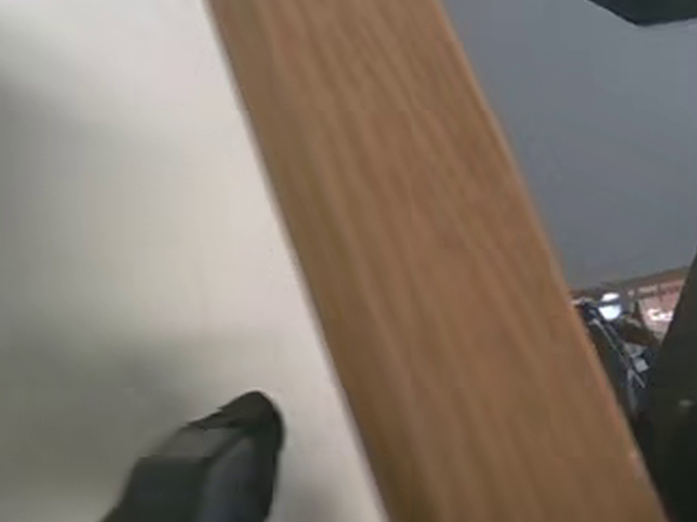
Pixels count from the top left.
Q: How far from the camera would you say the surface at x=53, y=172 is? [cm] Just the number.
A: 24.2
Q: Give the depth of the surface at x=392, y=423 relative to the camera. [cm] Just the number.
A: 7.9
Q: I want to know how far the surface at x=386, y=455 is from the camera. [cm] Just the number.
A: 7.9
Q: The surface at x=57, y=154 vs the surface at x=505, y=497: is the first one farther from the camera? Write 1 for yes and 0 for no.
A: 1
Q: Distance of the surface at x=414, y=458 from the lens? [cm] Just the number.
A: 7.7
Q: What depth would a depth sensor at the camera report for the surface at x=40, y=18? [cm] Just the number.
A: 25.3
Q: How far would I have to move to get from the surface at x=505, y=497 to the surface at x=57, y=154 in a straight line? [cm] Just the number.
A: 20.2
